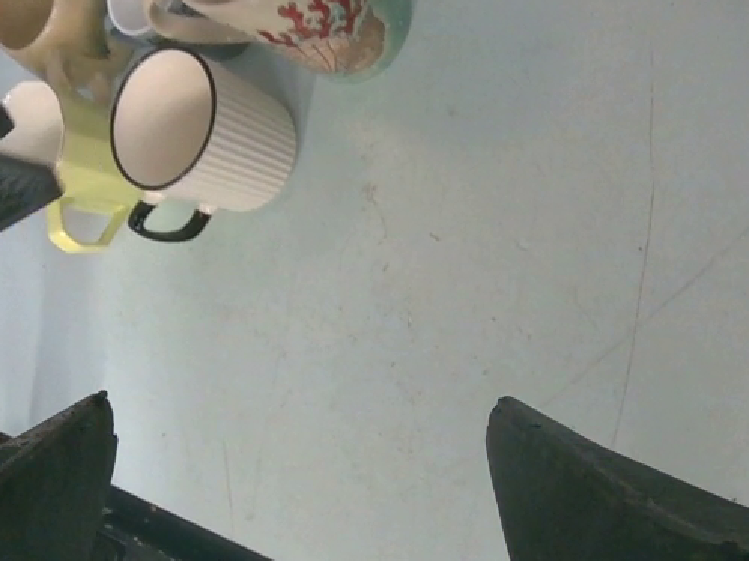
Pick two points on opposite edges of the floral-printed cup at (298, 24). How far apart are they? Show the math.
Physical size ≈ 14.0 cm
Endpoints: (152, 24), (385, 24)
Size in the image = 385 - 152 = 233 px
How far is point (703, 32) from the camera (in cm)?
32.7
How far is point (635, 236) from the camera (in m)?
0.34
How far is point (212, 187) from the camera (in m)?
0.41
